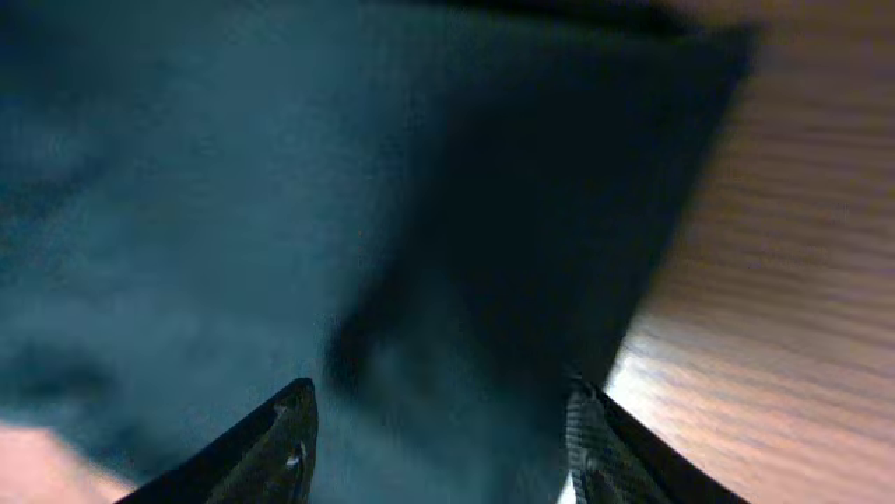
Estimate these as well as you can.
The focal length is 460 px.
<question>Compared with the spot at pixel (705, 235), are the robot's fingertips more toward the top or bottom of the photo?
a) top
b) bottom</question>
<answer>b</answer>
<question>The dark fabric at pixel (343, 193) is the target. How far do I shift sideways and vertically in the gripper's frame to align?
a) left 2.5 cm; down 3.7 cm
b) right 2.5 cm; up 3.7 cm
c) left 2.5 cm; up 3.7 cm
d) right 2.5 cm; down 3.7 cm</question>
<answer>c</answer>
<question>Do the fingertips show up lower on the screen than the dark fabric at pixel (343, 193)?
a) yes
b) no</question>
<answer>a</answer>
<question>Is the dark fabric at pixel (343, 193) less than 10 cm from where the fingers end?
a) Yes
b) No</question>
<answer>a</answer>
